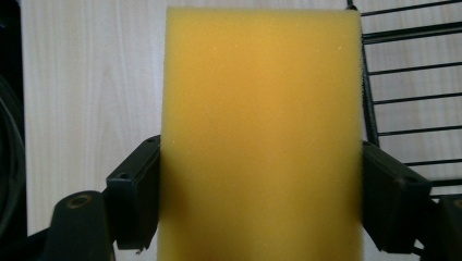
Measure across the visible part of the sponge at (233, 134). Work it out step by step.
Actual span ≈ 5.9 cm
Endpoints: (162, 134), (360, 134)
Span in pixels = 360 − 162 = 198 px
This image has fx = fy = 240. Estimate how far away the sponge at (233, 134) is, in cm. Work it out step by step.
Depth = focal length × actual span ÷ span in pixels = 240 × 5.9 ÷ 198 = 7.2 cm
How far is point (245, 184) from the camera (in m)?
0.068
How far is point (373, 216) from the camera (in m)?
0.067
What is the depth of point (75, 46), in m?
0.189
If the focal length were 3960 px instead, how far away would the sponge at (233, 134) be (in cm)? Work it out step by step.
Depth = focal length × actual span ÷ span in pixels = 3960 × 5.9 ÷ 198 = 118.0 cm
